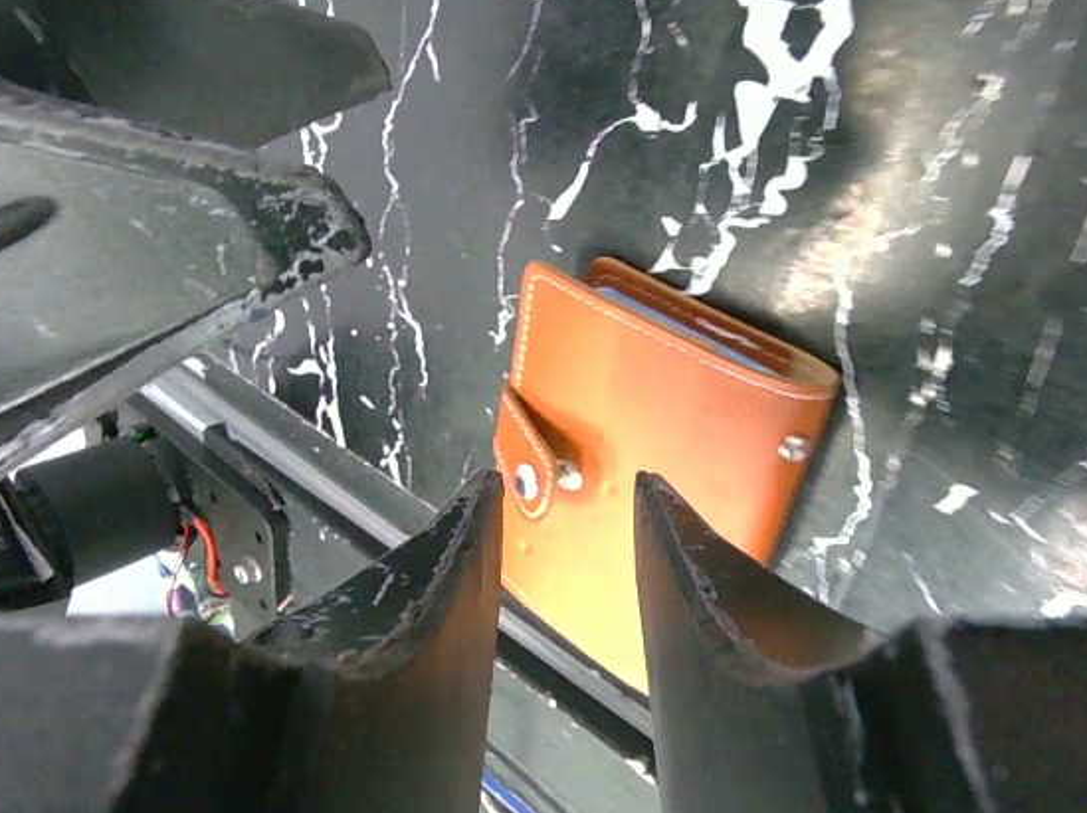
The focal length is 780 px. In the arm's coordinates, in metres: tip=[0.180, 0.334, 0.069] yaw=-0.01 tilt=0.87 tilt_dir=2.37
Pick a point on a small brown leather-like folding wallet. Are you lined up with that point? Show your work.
Small brown leather-like folding wallet: pixel (636, 380)
Going straight down, the gripper lands at: (690, 435)
Offset right in the picture: about -0.015 m
Offset up in the picture: about 0.011 m
Picture right, in the arm's axes = (cos(yaw), sin(yaw)) = (cos(-0.01), sin(-0.01)) = (1.000, -0.010)
Picture up, in the arm's axes = (-sin(yaw), cos(yaw)) = (0.010, 1.000)
Move = offset right * picture right + offset up * picture up = -0.015 * (1.000, -0.010) + 0.011 * (0.010, 1.000) = (-0.015, 0.011) m
New position = tip + move = (0.180, 0.334) + (-0.015, 0.011) = (0.165, 0.345) m
Length of the move = sqrt((-0.015)^2 + 0.011^2) = 0.019 m
Lined up (within 0.02 m)? 0.019 < 0.02, so yes
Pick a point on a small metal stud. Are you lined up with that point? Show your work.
Small metal stud: pixel (794, 450)
Going straight down, the gripper lands at: (690, 435)
Offset right in the picture: about 0.023 m
Offset up in the picture: about 0.001 m
Picture right, in the arm's axes = (cos(yaw), sin(yaw)) = (cos(-0.01), sin(-0.01)) = (1.000, -0.010)
Picture up, in the arm's axes = (-sin(yaw), cos(yaw)) = (0.010, 1.000)
Move = offset right * picture right + offset up * picture up = 0.023 * (1.000, -0.010) + 0.001 * (0.010, 1.000) = (0.023, 0.001) m
New position = tip + move = (0.180, 0.334) + (0.023, 0.001) = (0.203, 0.335) m
Length of the move = sqrt(0.023^2 + 0.001^2) = 0.023 m
Lined up (within 0.02 m)? 0.023 >= 0.02, so no
